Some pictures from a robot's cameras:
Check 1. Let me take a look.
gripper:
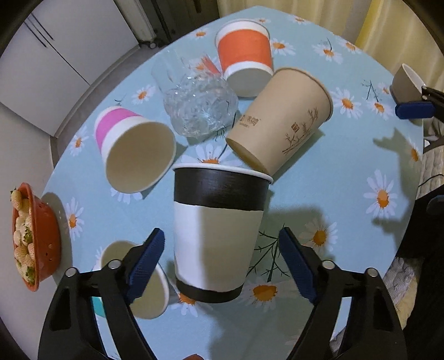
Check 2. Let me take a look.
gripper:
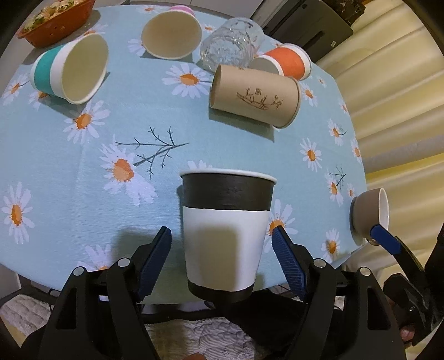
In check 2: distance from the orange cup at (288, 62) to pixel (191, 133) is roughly 17 centimeters
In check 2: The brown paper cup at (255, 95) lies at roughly 15 centimeters from the camera.
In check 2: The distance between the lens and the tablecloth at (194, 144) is 17 centimeters.
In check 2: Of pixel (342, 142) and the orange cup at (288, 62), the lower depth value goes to the orange cup at (288, 62).
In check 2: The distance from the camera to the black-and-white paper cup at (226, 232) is 10 centimeters.
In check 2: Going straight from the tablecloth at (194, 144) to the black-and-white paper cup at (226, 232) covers 10 centimeters.
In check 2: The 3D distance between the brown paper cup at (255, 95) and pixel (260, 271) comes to 19 centimeters.
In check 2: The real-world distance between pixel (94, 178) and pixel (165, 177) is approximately 7 centimeters.
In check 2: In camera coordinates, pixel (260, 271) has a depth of 17 centimeters.
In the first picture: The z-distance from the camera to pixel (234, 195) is 9 centimeters.
